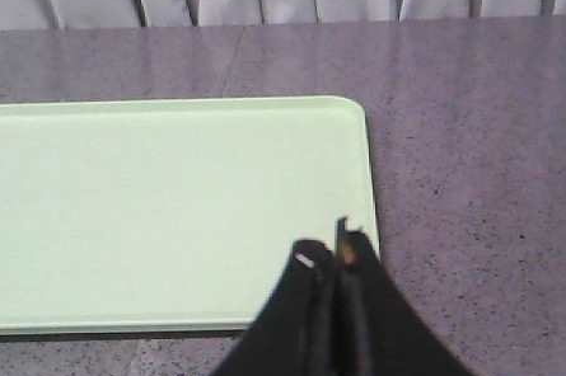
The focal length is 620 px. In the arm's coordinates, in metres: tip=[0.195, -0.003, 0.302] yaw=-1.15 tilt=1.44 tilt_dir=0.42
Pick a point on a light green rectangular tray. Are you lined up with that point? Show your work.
Light green rectangular tray: pixel (127, 216)
Where the gripper would land if lowered straight down: below the picture
Offset right in the picture ≈ -0.151 m
Offset up in the picture ≈ 0.267 m
Picture right, in the arm's axes = (cos(yaw), sin(yaw)) = (cos(-1.15), sin(-1.15)) = (0.408, -0.913)
Picture up, in the arm's axes = (-sin(yaw), cos(yaw)) = (0.913, 0.408)
Move = offset right × picture right + offset up × picture up = -0.151 × (0.408, -0.913) + 0.267 × (0.913, 0.408) = (0.182, 0.247) m
Target = tip + move = (0.195, -0.003) + (0.182, 0.247) = (0.377, 0.244) m
Distance to move = √(0.182² + 0.247²) = 0.307 m
Lined up (within 0.02 m)? 0.307 ≥ 0.02, so no
